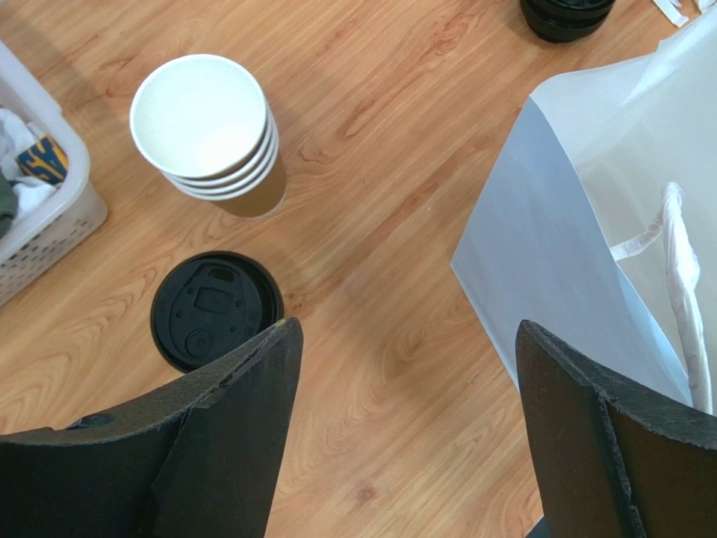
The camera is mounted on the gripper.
Query: What distance is point x=403, y=510 from the camera at (centimeters)? Format: JSON
Result: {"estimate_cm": 39.0}
Query: How much deeper does point x=286, y=88 sit in the image than point x=412, y=425 (centimeters)? Format: JSON
Result: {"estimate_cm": 7.6}
Query: What's the distance from my viewpoint to the takeout coffee at x=216, y=311 (centimeters)? Format: JSON
Result: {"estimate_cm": 33.5}
Query: Measure the straight-line distance from the takeout coffee at x=216, y=311 to point x=403, y=510. Use centimeters. Format: JSON
Result: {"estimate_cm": 22.1}
Query: I'm wondering how far point x=412, y=425 is from point x=249, y=432. Use centimeters. Format: JSON
Result: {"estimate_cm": 32.3}
Query: Please tell me the depth of point x=83, y=327 as seen from the camera. Use centimeters. Format: JSON
Result: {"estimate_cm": 44.6}
Query: From the camera, how far is point x=120, y=58 (centimeters)? Format: JSON
Result: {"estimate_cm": 50.0}
Query: Please determine whether point x=591, y=450 is closer to the camera than point x=249, y=432. Format: JSON
Result: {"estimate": true}
